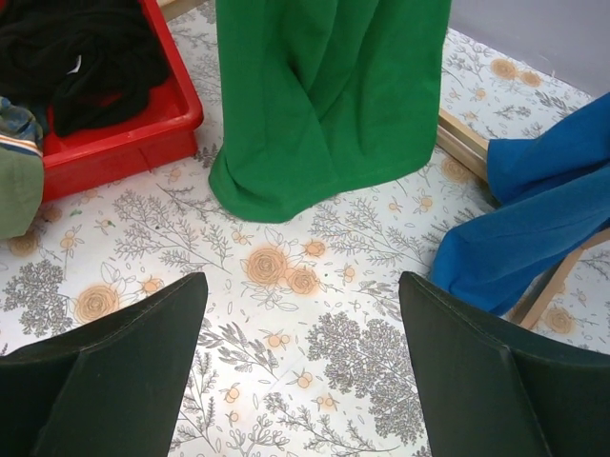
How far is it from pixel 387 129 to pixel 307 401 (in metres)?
0.299

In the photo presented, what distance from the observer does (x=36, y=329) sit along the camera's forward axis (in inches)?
13.93

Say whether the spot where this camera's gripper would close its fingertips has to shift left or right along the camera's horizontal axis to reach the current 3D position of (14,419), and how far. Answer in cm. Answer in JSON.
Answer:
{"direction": "left", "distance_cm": 4.2}

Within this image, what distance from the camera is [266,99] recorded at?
1.116ft

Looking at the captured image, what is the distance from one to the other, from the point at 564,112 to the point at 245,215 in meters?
0.466

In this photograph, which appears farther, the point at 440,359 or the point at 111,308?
the point at 111,308

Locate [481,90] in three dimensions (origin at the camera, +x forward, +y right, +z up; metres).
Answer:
(0.520, 0.247, 0.199)

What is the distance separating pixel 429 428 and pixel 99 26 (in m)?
0.475

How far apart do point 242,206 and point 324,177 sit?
9.5 centimetres

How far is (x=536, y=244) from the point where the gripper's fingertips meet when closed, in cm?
24.1

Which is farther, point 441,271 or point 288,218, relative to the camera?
point 288,218

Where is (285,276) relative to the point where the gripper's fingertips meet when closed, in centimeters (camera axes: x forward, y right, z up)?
(24.5, -2.0, -2.7)

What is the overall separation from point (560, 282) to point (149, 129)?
0.450 metres

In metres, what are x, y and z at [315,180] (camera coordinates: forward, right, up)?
(0.411, 0.012, 0.057)

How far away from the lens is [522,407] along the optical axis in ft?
0.212

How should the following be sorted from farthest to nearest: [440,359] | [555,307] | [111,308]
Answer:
[555,307] → [111,308] → [440,359]

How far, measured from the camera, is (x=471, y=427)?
0.084 meters

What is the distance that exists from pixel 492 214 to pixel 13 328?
45.5 cm

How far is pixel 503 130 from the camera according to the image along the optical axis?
0.495m

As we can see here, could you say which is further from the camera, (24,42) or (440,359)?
(24,42)

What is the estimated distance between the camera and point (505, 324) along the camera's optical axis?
0.302 feet

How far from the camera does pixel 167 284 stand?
0.381 m

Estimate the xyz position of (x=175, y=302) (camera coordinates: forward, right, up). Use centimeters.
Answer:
(11.4, -4.0, -2.1)

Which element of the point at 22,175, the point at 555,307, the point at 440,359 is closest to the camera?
the point at 440,359

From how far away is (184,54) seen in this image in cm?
50.1

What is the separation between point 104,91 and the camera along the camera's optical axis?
1.407ft

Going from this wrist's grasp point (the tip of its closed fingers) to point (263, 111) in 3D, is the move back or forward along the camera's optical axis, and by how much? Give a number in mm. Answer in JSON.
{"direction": "forward", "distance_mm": 188}
